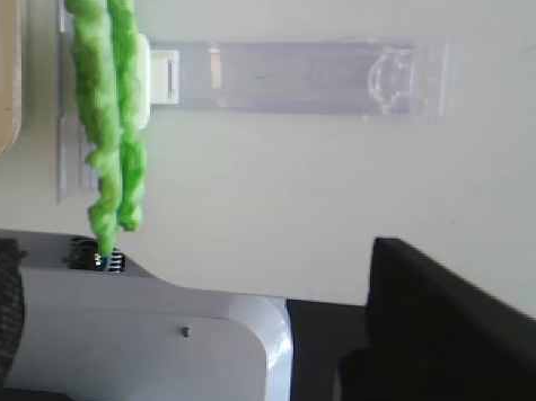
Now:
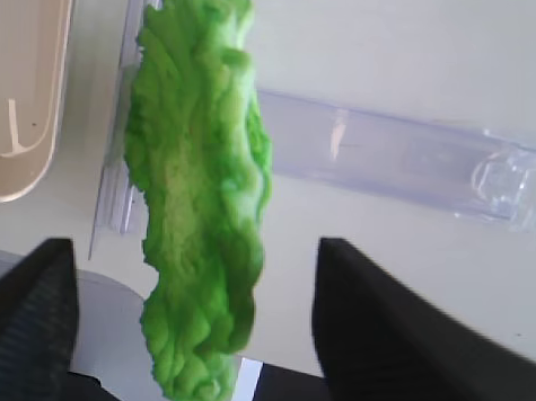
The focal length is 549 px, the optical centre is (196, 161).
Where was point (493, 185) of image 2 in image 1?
[387, 85]
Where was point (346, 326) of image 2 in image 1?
on the gripper
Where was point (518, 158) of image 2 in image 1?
[401, 56]
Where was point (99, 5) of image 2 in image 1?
[44, 0]
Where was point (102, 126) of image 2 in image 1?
[61, 99]
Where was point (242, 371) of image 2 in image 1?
[273, 384]
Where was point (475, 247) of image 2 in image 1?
[388, 144]
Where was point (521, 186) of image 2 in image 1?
[411, 80]
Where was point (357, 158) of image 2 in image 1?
[269, 84]
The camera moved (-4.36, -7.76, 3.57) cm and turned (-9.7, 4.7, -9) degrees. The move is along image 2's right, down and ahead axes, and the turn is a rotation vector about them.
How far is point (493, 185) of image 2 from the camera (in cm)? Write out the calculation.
Same point in image 1: (387, 85)
Lens distortion: small
Without the rotation = (387, 85) rotated by (9.7, -4.7, 9) degrees = (360, 19)
Shift in y = 19 - 185 = -166 px
Pixels from centre = 19 - 161 = -142 px
Depth = (focal length × move down - pixels from centre × move ahead) / shift = (549 × (-7.76) - (-142) × 3.57) / (-166) = (-4260.24 - (-506.94)) / (-166) = -3753.3 / (-166) = 22.6 cm
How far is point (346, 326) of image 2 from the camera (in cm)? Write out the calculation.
Same point in image 1: it moves with the camera, so can't triangulate
Estimated depth ≈ 10.0 cm
